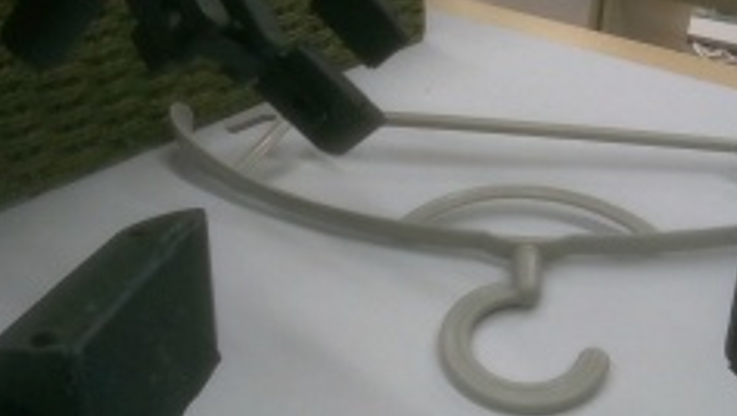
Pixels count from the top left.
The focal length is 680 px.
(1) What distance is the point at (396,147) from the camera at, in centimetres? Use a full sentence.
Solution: The camera sees the point at (396,147) at a depth of 40.1 cm.
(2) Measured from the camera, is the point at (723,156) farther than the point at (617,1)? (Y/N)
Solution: N
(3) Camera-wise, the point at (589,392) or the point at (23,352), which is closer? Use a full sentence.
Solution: Of the two, the point at (589,392) and the point at (23,352), the one nearest the camera is the point at (23,352).
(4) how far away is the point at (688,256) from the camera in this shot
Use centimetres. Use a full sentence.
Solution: The distance from the camera to the point at (688,256) comes out to 30.0 cm.
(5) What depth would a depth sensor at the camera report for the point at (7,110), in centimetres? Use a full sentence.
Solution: Looking through the camera, the point at (7,110) is about 35.2 cm away.
